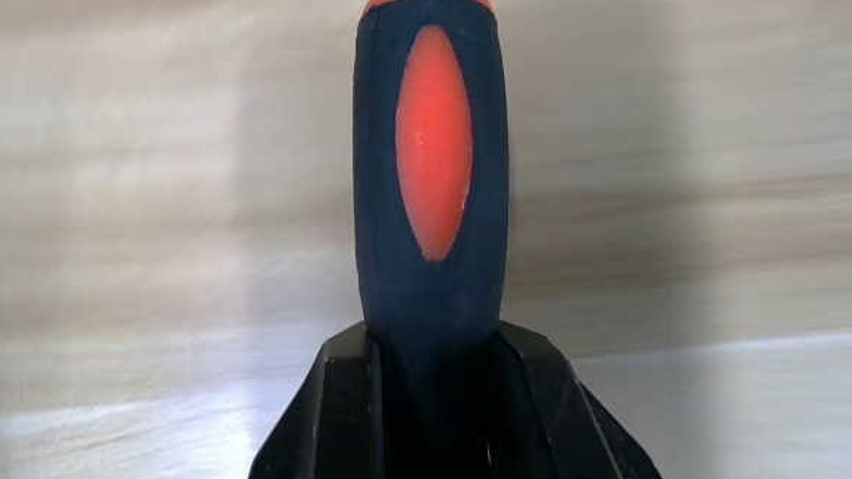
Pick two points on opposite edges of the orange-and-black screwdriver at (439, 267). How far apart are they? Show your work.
Physical size ~ 2.2 cm
Edge pixels: (359, 269), (504, 266)
Apparent size = sqrt((504 - 359)**2 + (269 - 266)**2) = 145 px
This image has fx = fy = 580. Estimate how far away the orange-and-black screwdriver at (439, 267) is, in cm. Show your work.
Depth = focal length * physical size / apparent size = 580 * 2.2 / 145 = 8.8 cm
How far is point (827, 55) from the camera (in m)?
0.121
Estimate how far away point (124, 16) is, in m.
0.130
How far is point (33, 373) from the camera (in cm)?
12.4
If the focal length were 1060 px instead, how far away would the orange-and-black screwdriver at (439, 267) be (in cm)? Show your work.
Depth = focal length * physical size / apparent size = 1060 * 2.2 / 145 = 16.1 cm
